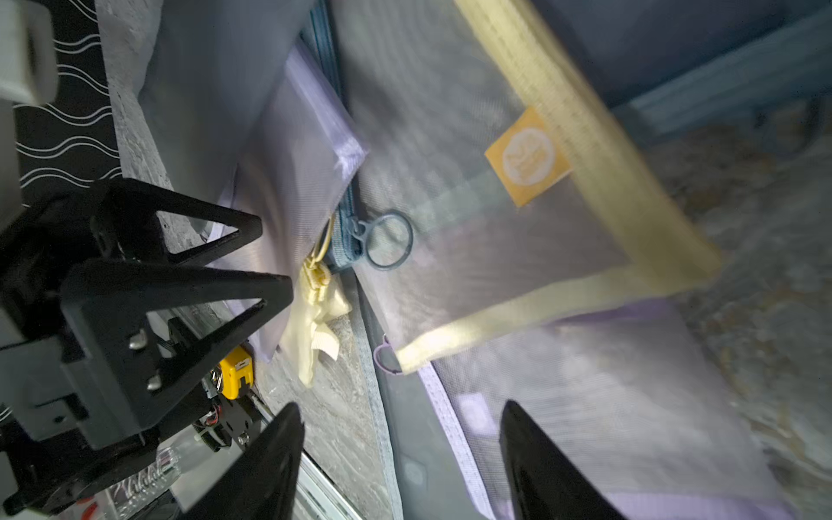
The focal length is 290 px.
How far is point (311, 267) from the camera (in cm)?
17.5
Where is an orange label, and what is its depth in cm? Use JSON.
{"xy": [527, 156], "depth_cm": 10.6}
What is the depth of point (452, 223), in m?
0.14
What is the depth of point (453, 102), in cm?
12.5
